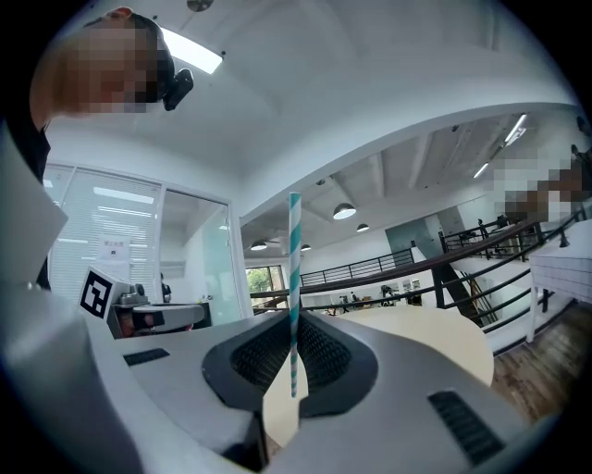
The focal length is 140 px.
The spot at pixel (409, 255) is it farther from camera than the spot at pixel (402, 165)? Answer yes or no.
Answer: Yes.
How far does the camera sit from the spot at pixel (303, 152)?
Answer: Approx. 1.57 m.
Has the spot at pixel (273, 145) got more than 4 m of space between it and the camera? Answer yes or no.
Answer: No.
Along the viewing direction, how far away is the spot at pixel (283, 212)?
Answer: Approx. 5.00 m.
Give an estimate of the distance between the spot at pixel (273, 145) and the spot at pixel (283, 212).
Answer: Approx. 3.12 m.
